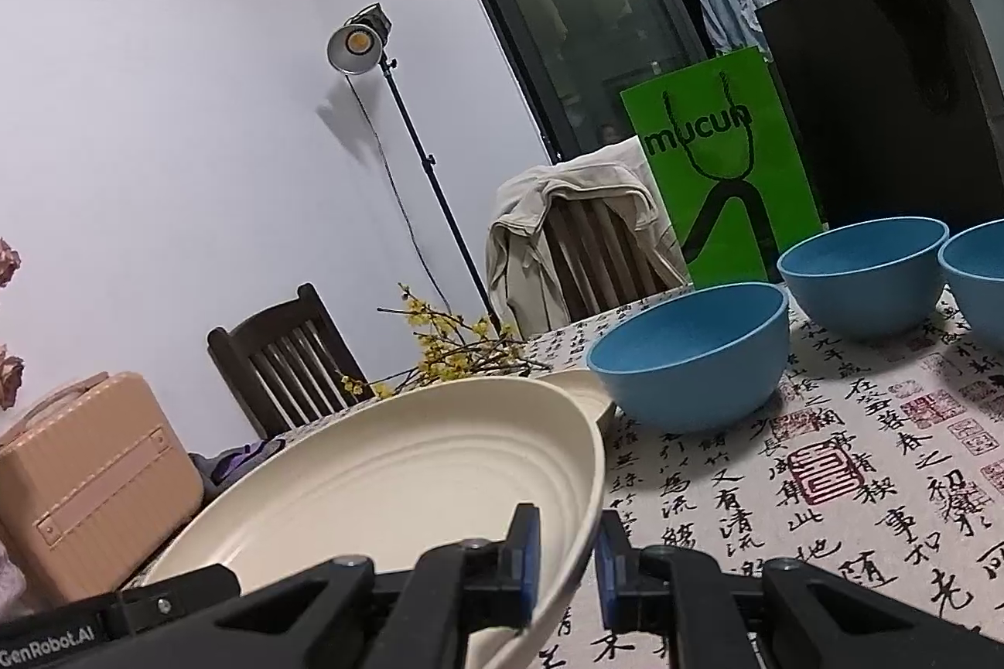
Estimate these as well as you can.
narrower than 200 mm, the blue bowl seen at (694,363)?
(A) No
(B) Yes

B

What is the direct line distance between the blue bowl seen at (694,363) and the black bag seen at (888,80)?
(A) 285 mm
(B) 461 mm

B

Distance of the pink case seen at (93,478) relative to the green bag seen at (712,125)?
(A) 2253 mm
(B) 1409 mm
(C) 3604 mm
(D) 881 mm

D

